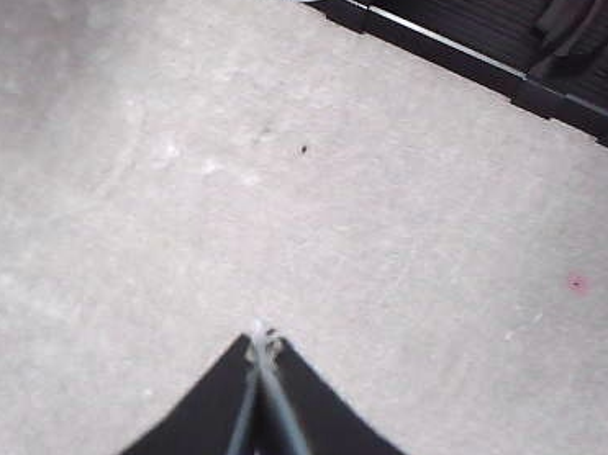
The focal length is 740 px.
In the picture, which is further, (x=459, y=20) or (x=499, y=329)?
(x=459, y=20)

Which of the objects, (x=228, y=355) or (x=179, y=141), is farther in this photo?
(x=179, y=141)

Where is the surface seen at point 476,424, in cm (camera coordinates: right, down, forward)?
(8.7, 10.0, 38.3)

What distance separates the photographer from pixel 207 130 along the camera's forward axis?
41.9 centimetres

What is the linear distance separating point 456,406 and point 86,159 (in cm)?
24.2

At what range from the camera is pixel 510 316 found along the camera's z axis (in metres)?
0.395

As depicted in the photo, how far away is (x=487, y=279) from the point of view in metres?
0.399

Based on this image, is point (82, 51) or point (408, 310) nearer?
point (408, 310)

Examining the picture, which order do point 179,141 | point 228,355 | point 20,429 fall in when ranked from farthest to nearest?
point 179,141
point 20,429
point 228,355

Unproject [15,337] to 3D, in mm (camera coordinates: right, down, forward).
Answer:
(-155, 60, 393)

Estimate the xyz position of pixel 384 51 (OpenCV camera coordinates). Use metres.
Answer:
(0.046, -0.102, 0.429)

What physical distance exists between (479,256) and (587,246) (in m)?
0.057

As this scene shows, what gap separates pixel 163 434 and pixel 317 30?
1.214 ft

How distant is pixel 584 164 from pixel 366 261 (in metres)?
0.131

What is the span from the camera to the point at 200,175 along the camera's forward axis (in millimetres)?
413

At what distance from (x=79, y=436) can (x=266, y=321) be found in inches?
4.47

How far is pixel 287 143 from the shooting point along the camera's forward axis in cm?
41.7

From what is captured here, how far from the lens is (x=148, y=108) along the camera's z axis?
42.1cm

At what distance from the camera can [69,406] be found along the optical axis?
0.386 m

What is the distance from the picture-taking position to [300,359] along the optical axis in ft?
0.382

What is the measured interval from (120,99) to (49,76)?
0.147ft

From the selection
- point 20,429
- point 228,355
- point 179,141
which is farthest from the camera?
point 179,141

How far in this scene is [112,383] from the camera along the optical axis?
0.388 metres
